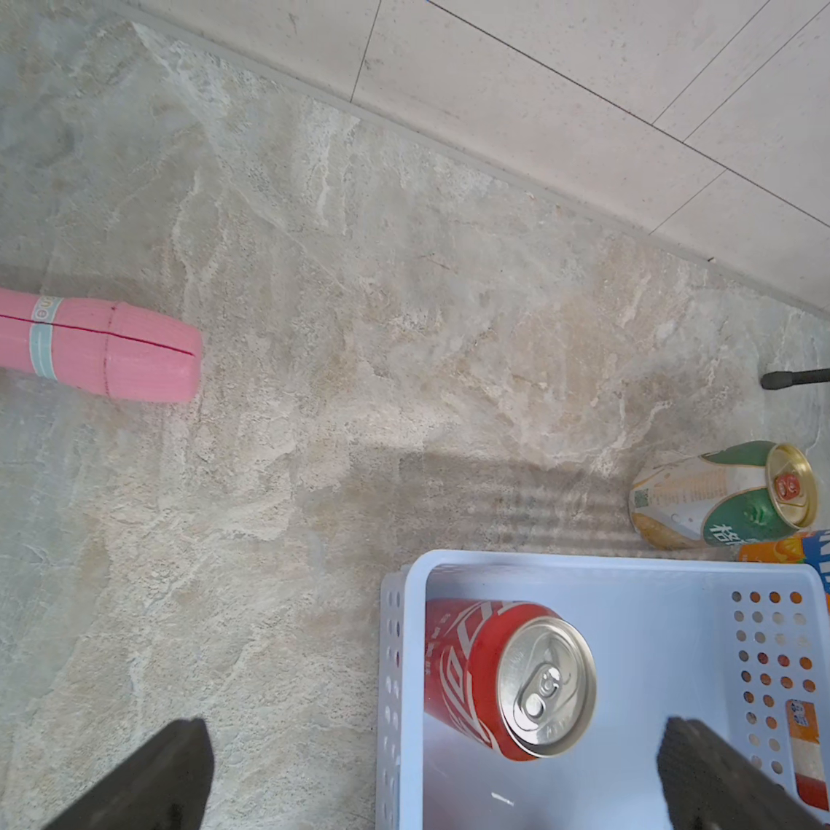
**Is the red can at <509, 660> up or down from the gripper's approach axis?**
down

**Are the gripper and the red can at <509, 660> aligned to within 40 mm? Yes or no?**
no

